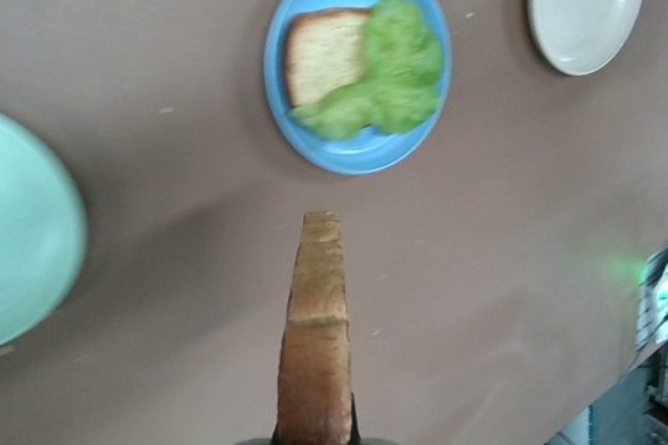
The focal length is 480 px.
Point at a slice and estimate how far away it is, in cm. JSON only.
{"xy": [325, 60], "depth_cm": 44.1}
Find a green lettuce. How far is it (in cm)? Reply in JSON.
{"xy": [394, 97], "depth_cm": 47.6}
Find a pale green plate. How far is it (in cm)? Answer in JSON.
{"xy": [16, 211], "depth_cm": 36.5}
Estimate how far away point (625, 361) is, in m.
0.987
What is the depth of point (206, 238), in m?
0.458
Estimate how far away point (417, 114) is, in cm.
49.0
